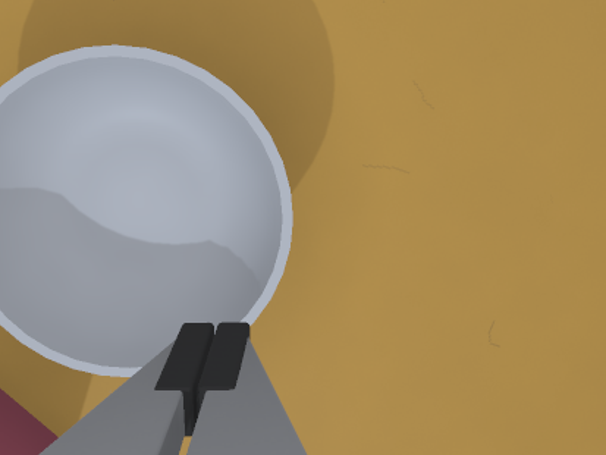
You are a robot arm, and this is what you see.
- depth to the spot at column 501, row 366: 9.8 in
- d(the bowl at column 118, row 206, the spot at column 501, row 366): 5.5 in
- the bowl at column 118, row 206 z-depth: 9.0 in
